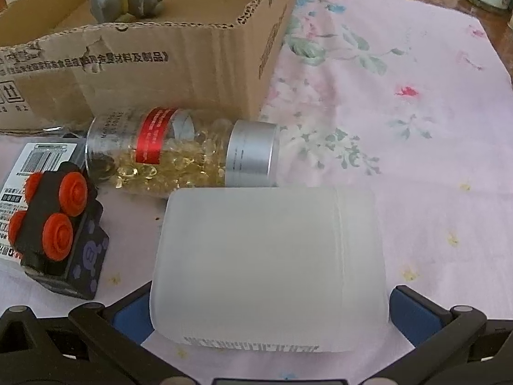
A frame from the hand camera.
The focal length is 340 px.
Q: distance between the silver cap seen at (251, 154) and the frosted white plastic box seen at (268, 264)? (Unit: centimetres)
about 5.2 cm

Which one is less deep in the scene, the silver cap seen at (251, 154) or the frosted white plastic box seen at (268, 264)?
the frosted white plastic box

6 cm wide hole, the frosted white plastic box seen at (268, 264) pass or not
Return a boolean.
false

